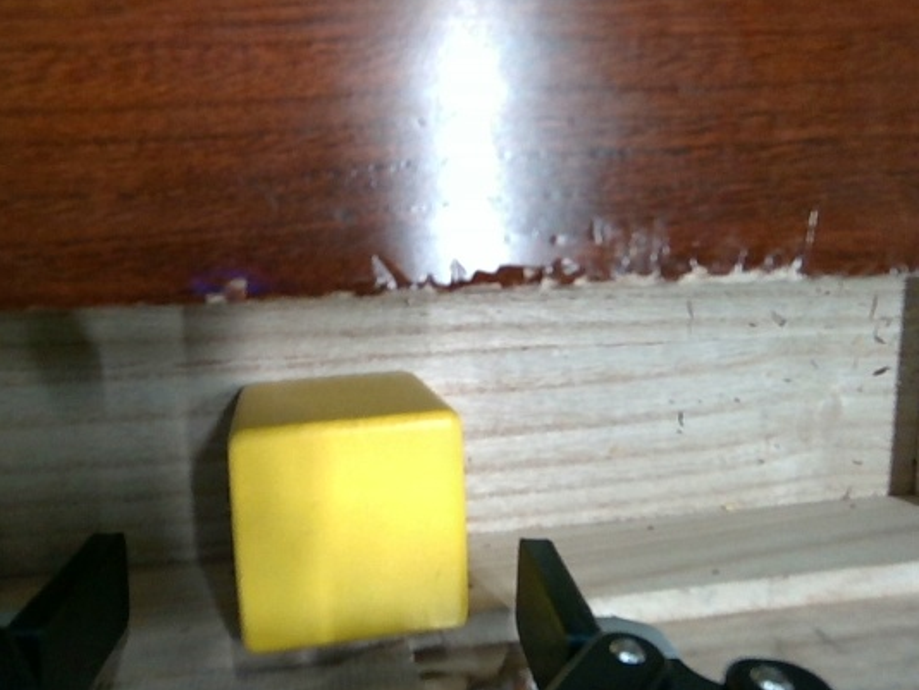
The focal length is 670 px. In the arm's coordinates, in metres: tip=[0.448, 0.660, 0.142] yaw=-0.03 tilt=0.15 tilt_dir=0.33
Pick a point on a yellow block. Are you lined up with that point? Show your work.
Yellow block: pixel (348, 510)
Going straight down, the gripper lands at: (328, 554)
Gap right in the picture ≈ 0.002 m
Gap up in the picture ≈ 0.018 m
Picture right, in the arm's axes = (cos(yaw), sin(yaw)) = (cos(-0.03), sin(-0.03)) = (1.000, -0.030)
Picture up, in the arm's axes = (-sin(yaw), cos(yaw)) = (0.030, 1.000)
Move = gap right * picture right + gap up * picture up = 0.002 * (1.000, -0.030) + 0.018 * (0.030, 1.000) = (0.003, 0.018) m
New position = tip + move = (0.448, 0.660) + (0.003, 0.018) = (0.451, 0.678) m
Distance to move = sqrt(0.003^2 + 0.018^2) = 0.018 m
Lined up (within 0.02 m)? 0.018 < 0.02, so yes
